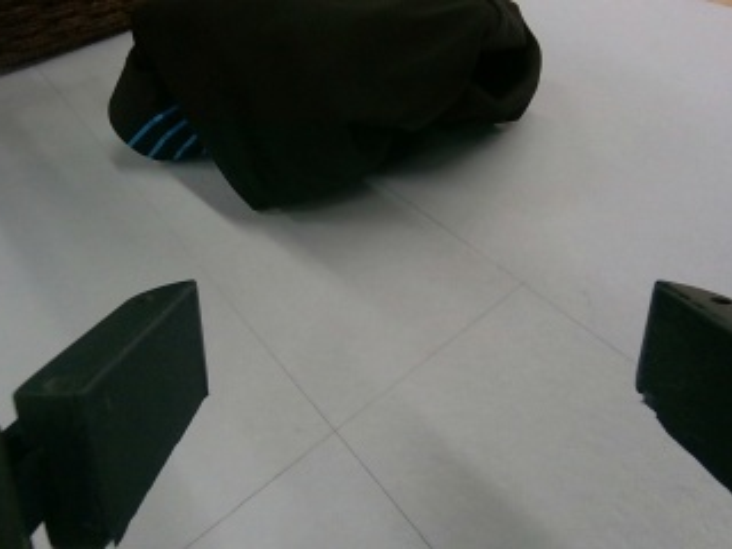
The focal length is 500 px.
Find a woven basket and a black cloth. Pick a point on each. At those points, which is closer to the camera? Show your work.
Woven basket: at (17, 30), depth ≈ 33.1 cm
Black cloth: at (298, 78), depth ≈ 19.6 cm
Compare the depths: 19.6 < 33.1
Answer: black cloth
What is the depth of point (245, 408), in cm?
17.5
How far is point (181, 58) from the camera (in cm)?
21.5
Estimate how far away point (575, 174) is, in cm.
24.4
